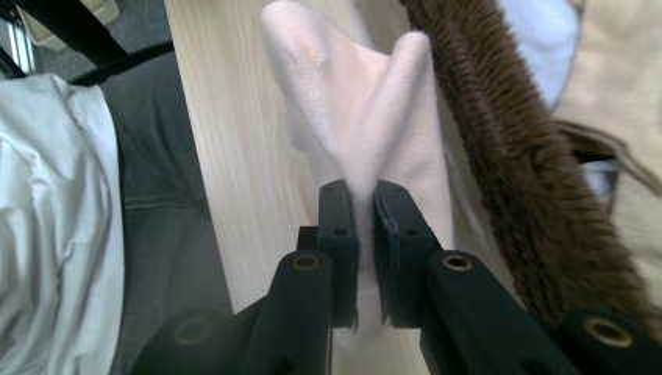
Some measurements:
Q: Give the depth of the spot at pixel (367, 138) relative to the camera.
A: 117 mm
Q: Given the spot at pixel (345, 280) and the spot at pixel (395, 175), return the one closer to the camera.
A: the spot at pixel (345, 280)
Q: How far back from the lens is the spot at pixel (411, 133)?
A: 129 mm
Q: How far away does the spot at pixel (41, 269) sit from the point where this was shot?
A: 266 mm
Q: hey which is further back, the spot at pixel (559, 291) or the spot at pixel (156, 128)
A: the spot at pixel (156, 128)
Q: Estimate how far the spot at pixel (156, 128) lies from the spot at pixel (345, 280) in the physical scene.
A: 335 mm
